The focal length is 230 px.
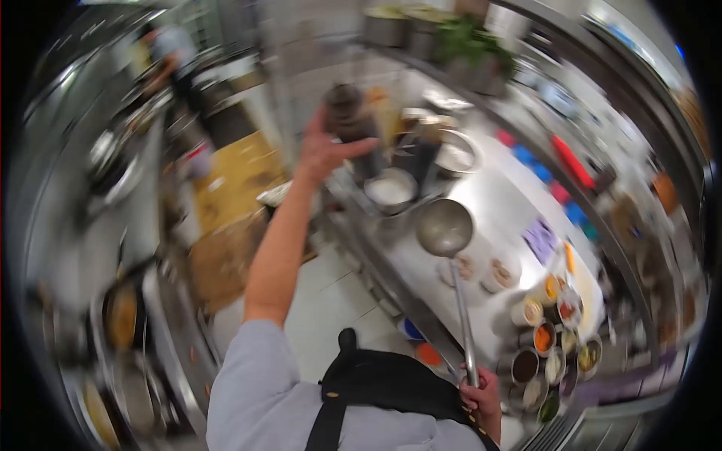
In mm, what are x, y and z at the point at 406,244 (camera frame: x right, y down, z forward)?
(146, 83, 757)

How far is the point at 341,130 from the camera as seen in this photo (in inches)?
10.67

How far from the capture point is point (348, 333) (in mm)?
1281

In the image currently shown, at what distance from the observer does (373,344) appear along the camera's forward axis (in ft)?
4.193

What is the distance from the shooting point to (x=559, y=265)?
0.722 meters

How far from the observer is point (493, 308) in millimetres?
654

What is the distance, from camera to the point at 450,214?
0.483m

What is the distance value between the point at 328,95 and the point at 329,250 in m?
1.325

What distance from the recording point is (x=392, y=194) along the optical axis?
0.657 m

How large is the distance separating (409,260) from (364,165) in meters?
0.389

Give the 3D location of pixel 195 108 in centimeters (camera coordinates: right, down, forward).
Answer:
(-185.1, -123.6, 186.8)

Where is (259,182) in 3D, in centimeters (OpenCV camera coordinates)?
(-85.1, -30.7, 177.6)

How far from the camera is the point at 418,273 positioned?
68.9 cm

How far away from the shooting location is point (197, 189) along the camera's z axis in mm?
1656
